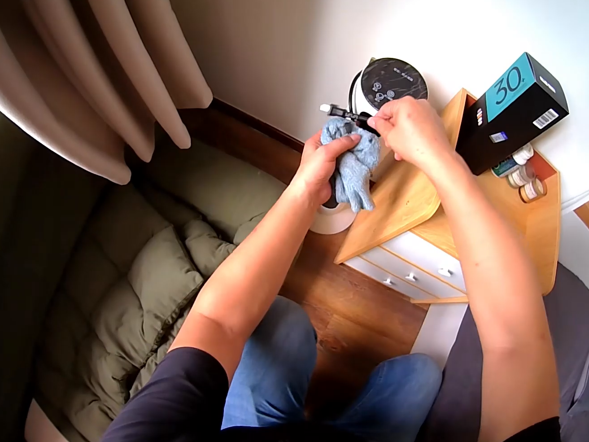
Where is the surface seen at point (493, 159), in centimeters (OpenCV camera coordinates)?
(36.7, -10.9, 40.7)

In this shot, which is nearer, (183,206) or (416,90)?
(416,90)

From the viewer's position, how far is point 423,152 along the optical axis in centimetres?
29.5

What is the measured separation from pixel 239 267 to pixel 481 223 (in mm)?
301

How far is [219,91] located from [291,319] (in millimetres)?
830

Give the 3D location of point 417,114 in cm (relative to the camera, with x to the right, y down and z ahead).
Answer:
(15.0, -13.0, 29.7)

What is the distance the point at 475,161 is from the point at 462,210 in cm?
24.2

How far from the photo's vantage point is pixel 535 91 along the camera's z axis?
0.25 meters

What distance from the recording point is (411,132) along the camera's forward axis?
0.30 metres

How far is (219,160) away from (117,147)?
30.1cm

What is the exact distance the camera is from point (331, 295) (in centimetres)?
86.6

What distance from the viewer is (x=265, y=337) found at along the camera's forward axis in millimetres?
410

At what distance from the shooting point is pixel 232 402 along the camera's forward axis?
38.3cm

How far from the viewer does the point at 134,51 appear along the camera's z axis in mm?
359

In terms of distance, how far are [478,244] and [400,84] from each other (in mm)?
294

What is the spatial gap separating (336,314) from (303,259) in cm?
21.0

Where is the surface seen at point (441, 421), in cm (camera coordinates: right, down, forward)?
(29.7, 44.2, 41.4)

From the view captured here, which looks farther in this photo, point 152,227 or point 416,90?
point 152,227

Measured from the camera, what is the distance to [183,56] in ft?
1.55

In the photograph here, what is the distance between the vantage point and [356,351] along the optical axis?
2.674 feet
